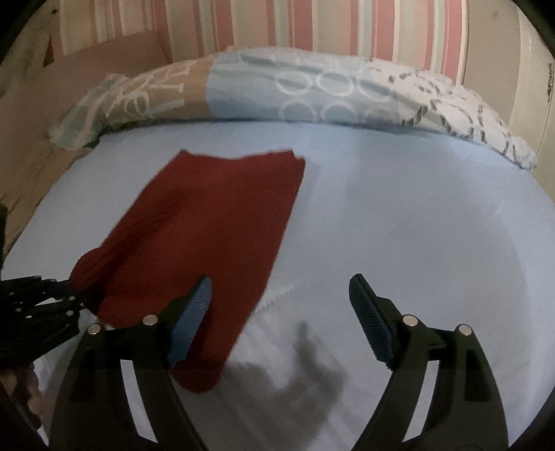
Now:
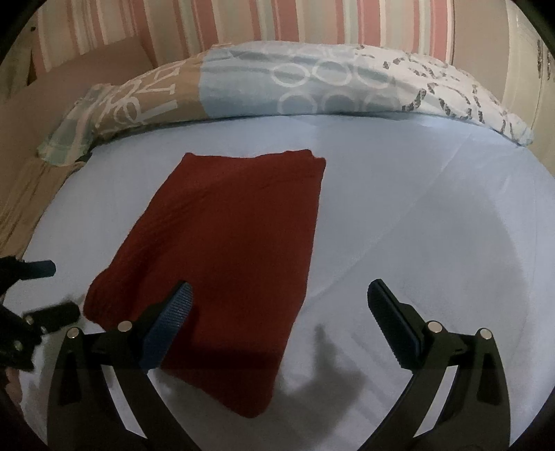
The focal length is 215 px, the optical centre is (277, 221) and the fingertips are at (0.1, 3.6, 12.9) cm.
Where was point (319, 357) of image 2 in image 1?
[301, 353]
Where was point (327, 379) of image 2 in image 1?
[309, 375]
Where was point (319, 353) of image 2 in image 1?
[301, 348]
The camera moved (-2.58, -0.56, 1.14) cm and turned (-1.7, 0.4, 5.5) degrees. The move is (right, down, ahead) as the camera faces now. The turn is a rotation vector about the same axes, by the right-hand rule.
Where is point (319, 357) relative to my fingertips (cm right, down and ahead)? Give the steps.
Same point in image 1: (301, 353)
Lens distortion: too large to triangulate
Estimated depth ≈ 15.3 cm
Right of the camera ≈ 3.6 cm
Down from the camera ≈ 11.5 cm
From the fingertips = (right, down, depth) - fingertips = (3.6, 11.5, 15.3) - (0.1, 3.6, 12.9) = (3.5, 7.9, 2.4) cm
Would the fingertips close on that exact spot? no
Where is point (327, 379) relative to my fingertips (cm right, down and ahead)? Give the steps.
Same point in image 1: (309, 375)
Lens distortion: too large to triangulate
Estimated depth ≈ 13.9 cm
Right of the camera ≈ 4.1 cm
Down from the camera ≈ 13.0 cm
From the fingertips = (right, down, depth) - fingertips = (4.1, 13.0, 13.9) - (0.1, 3.6, 12.9) = (4.0, 9.4, 1.0) cm
Would the fingertips close on that exact spot? no
